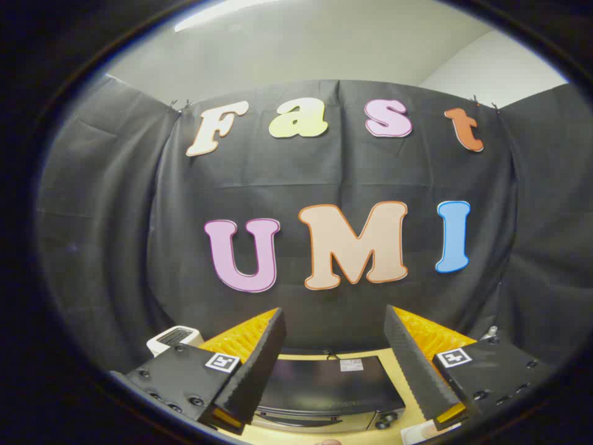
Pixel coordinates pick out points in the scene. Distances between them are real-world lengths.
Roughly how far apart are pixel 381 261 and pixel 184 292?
788 mm

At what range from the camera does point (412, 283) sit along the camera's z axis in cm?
59.4

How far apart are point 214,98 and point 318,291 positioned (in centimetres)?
109.9

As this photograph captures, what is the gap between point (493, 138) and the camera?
546 mm

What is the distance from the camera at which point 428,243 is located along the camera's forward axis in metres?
0.589

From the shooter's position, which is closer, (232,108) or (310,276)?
(310,276)

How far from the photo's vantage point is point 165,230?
2.408 ft

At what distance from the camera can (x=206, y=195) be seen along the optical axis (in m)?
0.711

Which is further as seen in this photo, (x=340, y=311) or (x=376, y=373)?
(x=340, y=311)

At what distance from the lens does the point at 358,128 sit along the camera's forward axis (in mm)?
647

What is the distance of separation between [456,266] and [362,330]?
1.496 ft

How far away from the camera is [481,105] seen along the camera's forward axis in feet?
1.790

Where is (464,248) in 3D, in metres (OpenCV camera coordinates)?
(0.628, 0.111, 0.568)

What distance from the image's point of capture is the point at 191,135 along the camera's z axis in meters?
0.753

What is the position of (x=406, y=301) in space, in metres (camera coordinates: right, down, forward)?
(0.383, 0.327, 0.594)

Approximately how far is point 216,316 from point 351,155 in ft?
2.825
